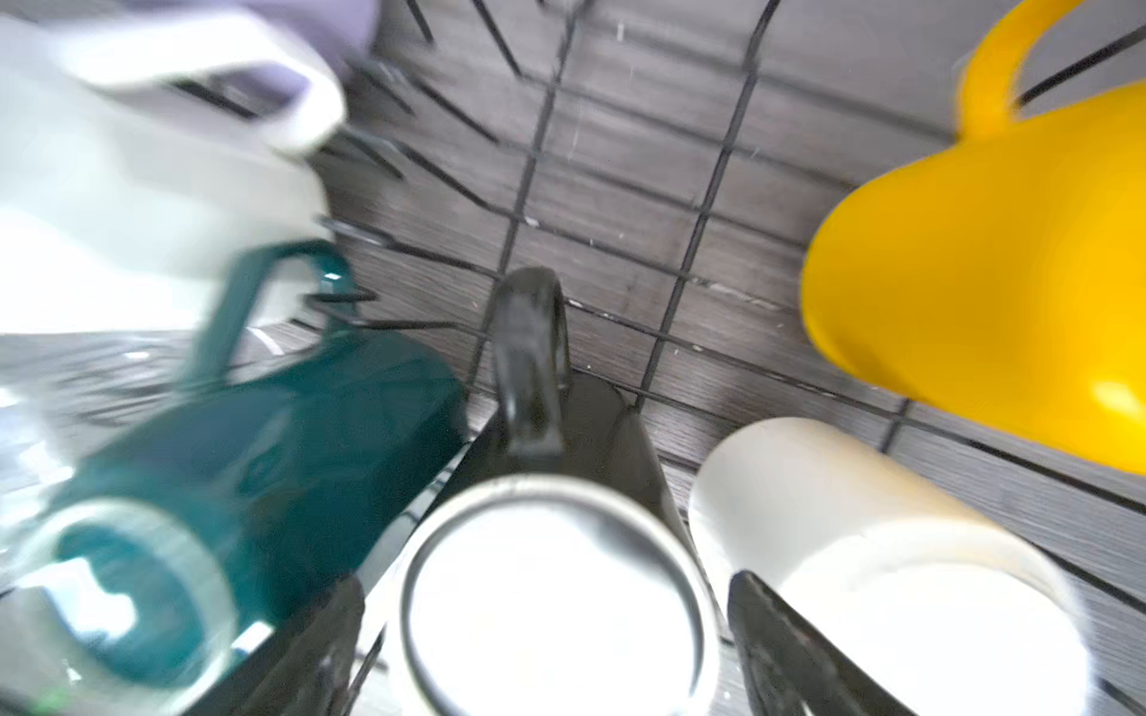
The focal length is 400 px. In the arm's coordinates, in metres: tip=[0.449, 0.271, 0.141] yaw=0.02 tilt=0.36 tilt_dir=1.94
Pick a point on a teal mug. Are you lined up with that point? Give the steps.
Teal mug: pixel (205, 525)
Spot straight below the gripper: (554, 589)
Offset right in the picture ≈ -0.071 m
Offset up in the picture ≈ 0.020 m
Picture right, in the arm's axes = (cos(yaw), sin(yaw)) = (cos(0.02), sin(0.02)) = (1.000, 0.020)
Picture up, in the arm's axes = (-sin(yaw), cos(yaw)) = (-0.020, 1.000)
Move = offset right * picture right + offset up * picture up = -0.071 * (1.000, 0.020) + 0.020 * (-0.020, 1.000) = (-0.071, 0.019) m
Goal = tip + move = (0.449, 0.271) + (-0.071, 0.019) = (0.378, 0.290) m
Distance to move = sqrt((-0.071)^2 + 0.019^2) = 0.073 m
Lined up (within 0.02 m)? 0.073 >= 0.02, so no
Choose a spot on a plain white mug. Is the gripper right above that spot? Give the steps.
Plain white mug: pixel (933, 595)
Spot straight below the gripper: (554, 589)
Offset right in the picture ≈ 0.090 m
Offset up in the picture ≈ 0.000 m
Picture right, in the arm's axes = (cos(yaw), sin(yaw)) = (cos(0.02), sin(0.02)) = (1.000, 0.020)
Picture up, in the arm's axes = (-sin(yaw), cos(yaw)) = (-0.020, 1.000)
Move = offset right * picture right + offset up * picture up = 0.090 * (1.000, 0.020) + 0.000 * (-0.020, 1.000) = (0.090, 0.002) m
Goal = tip + move = (0.449, 0.271) + (0.090, 0.002) = (0.539, 0.273) m
Distance to move = sqrt(0.090^2 + 0.002^2) = 0.090 m
Lined up (within 0.02 m)? 0.090 >= 0.02, so no
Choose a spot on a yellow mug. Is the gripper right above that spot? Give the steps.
Yellow mug: pixel (973, 299)
Spot straight below the gripper: (554, 589)
Offset right in the picture ≈ 0.094 m
Offset up in the picture ≈ 0.065 m
Picture right, in the arm's axes = (cos(yaw), sin(yaw)) = (cos(0.02), sin(0.02)) = (1.000, 0.020)
Picture up, in the arm's axes = (-sin(yaw), cos(yaw)) = (-0.020, 1.000)
Move = offset right * picture right + offset up * picture up = 0.094 * (1.000, 0.020) + 0.065 * (-0.020, 1.000) = (0.093, 0.067) m
Goal = tip + move = (0.449, 0.271) + (0.093, 0.067) = (0.542, 0.338) m
Distance to move = sqrt(0.093^2 + 0.067^2) = 0.115 m
Lined up (within 0.02 m)? 0.115 >= 0.02, so no
